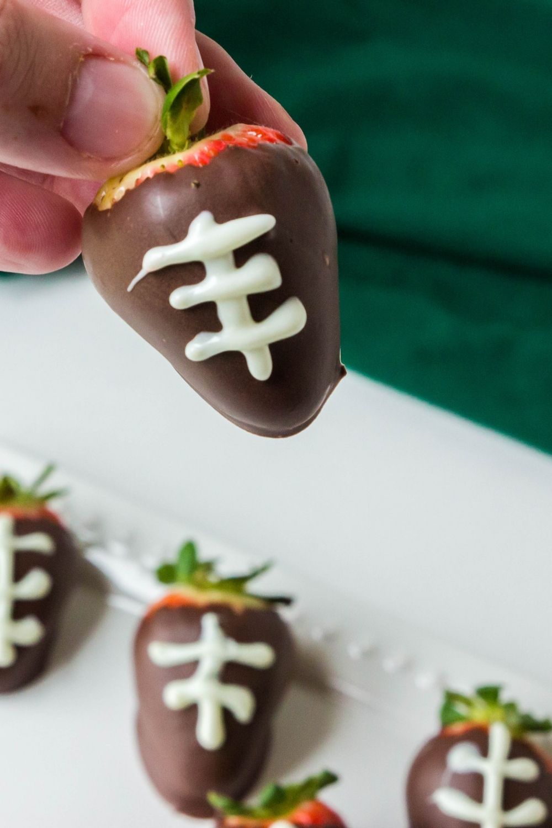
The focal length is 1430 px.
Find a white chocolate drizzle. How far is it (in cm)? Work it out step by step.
Location: (230, 290)
Endpoints: (190, 223), (271, 371)
Size in pixels = √((271 − 190)² + (371 − 223)²) = 169 px
True size ≈ 2.4 cm
Depth = focal length × true size ÷ size in pixels = 1430 × 2.4 ÷ 169 = 20.3 cm
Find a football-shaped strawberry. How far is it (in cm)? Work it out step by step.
Location: (225, 264)
Endpoints: (142, 52), (298, 430)
Size in pixels = √((298 − 142)² + (430 − 52)²) = 409 px
True size ≈ 5.8 cm
Depth = focal length × true size ÷ size in pixels = 1430 × 5.8 ÷ 409 = 20.3 cm
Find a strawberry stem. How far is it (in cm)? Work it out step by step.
Location: (210, 576)
Endpoints: (162, 564), (290, 599)
Size in pixels = √((290 − 162)² + (599 − 564)²) = 133 px
True size ≈ 2.9 cm
Depth = focal length × true size ÷ size in pixels = 1430 × 2.9 ÷ 133 = 31.2 cm
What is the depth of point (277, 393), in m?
0.209
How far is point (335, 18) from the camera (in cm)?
37.3
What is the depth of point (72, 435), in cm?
37.6
